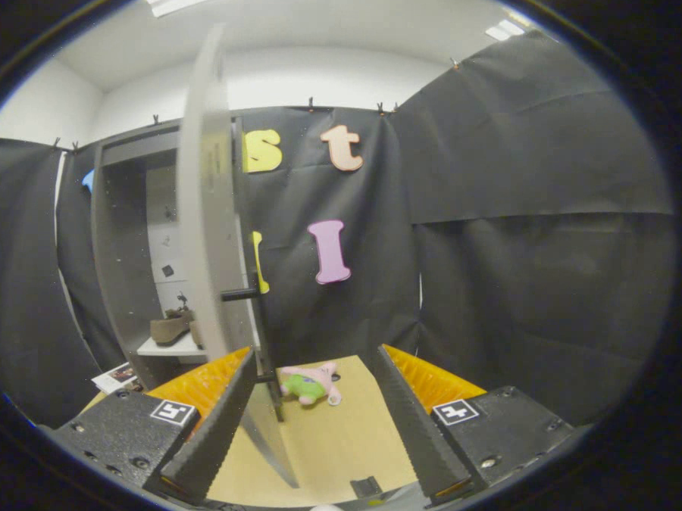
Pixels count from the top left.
Operator: How far away from the viewer does the white shelf at 164,349 sit? Tell me briefly.
Robot: 45.8 cm from the camera.
Operator: What's the z-distance of the tan floor board at 335,441 from the camera? Tell me briefly.
Robot: 46.5 cm from the camera.
Operator: Let me check the distance from the white shelf at 164,349 to point 417,323. Tell me briefly.
Robot: Approximately 113.1 cm.
Operator: Measure how far the grey shoe cabinet at 123,230 and the tan floor board at 335,441 are from each other. Tell me briefly.
Robot: Roughly 86.8 cm in a straight line.
